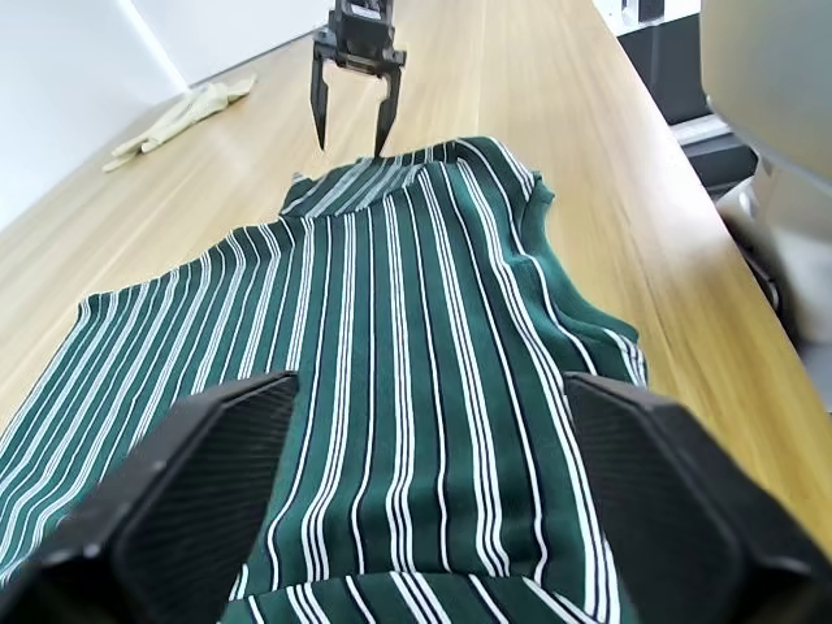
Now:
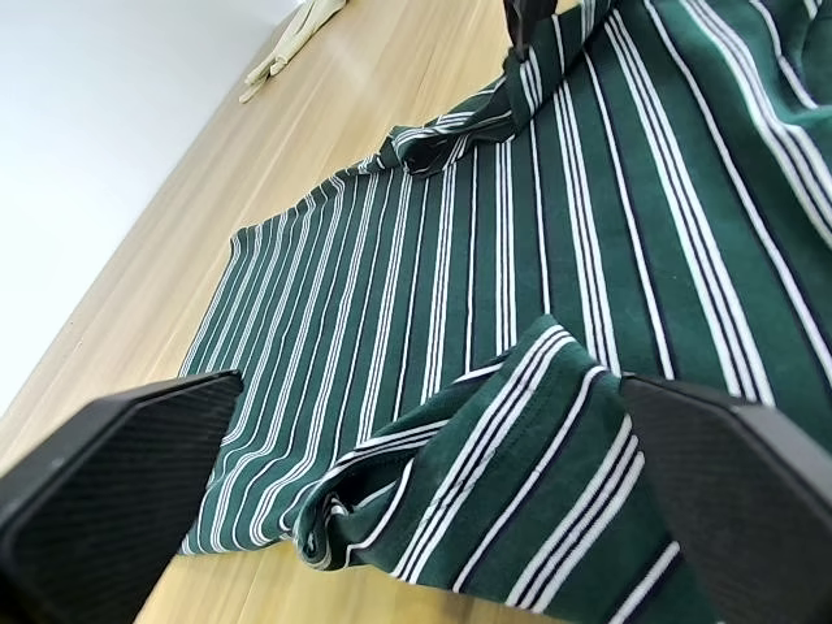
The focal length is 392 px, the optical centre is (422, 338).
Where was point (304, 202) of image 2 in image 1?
[169, 274]
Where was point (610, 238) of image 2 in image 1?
[416, 319]
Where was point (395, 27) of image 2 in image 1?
[272, 138]
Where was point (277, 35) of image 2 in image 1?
[152, 117]
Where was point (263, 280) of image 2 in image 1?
[114, 345]
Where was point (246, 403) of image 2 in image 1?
[84, 468]
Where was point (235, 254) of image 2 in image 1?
[83, 318]
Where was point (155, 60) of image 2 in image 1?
[11, 118]
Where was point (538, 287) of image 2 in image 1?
[368, 353]
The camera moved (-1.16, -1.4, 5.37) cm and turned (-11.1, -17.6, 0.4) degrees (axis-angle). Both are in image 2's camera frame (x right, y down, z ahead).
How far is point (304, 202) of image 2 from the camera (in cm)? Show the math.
Match in image 1: (169, 274)
Lens distortion: small
Corrected for the turn = (169, 274) rotated by (11.1, 17.6, -0.4) degrees = (307, 208)
Parallax in y = 208 - 202 = 6 px, too small to triangulate
Depth by eye: about 33.9 cm
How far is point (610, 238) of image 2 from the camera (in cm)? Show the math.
Match in image 1: (416, 319)
Lens distortion: small
Corrected for the turn = (416, 319) rotated by (11.1, 17.6, -0.4) degrees = (541, 238)
Parallax in x = 541 - 610 = -69 px
Pixels from centre = 541 - 422 = 119 px
Depth = (focal length * move right - pixels from centre * move ahead) / parallax = (392 * (-1.16) - 119 * 5.37) / (-69) = (-454.72 - 639.03) / (-69) = -1093.75 / (-69) = 15.9 cm
